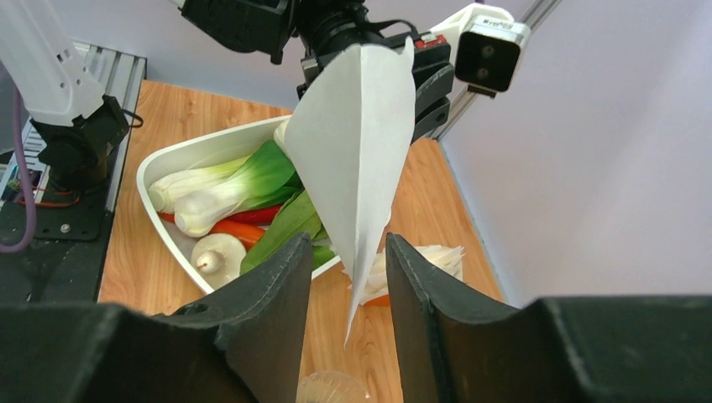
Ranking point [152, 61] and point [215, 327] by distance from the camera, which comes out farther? point [152, 61]
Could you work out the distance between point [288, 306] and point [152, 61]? approx. 78.6 cm
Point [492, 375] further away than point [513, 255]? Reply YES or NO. NO
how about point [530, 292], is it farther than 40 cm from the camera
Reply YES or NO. YES
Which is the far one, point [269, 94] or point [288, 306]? point [269, 94]
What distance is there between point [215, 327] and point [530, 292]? approx. 79.7 cm
